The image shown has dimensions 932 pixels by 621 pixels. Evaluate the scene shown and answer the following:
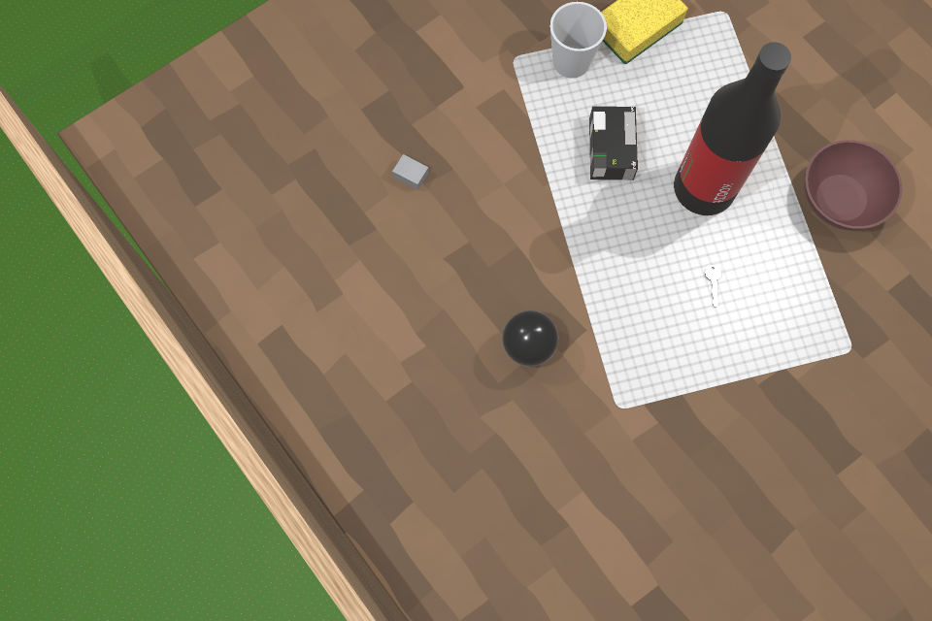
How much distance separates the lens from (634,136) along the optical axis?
127.7 centimetres

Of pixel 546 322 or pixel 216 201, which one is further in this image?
pixel 216 201

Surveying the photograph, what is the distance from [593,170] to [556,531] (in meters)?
0.424

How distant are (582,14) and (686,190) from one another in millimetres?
252

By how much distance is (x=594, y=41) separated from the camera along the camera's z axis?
130.9cm

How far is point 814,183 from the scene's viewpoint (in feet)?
4.220

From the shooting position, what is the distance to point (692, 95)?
1332 mm

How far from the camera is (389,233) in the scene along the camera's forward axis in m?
1.275

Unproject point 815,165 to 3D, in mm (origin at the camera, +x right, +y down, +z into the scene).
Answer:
(417, -173, 1276)

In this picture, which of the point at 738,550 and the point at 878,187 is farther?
the point at 878,187

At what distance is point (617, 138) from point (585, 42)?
0.470ft

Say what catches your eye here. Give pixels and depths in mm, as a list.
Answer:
- sponge [640, 24]: 1322 mm
- ball [530, 338]: 1172 mm

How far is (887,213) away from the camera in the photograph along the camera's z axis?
1246mm

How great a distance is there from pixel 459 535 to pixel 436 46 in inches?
23.99

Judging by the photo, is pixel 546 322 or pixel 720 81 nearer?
pixel 546 322

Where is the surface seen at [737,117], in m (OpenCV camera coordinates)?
(0.275, -0.196, 1.084)

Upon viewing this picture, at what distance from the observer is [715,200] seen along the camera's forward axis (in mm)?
1239

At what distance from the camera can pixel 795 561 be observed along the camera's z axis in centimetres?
116.4
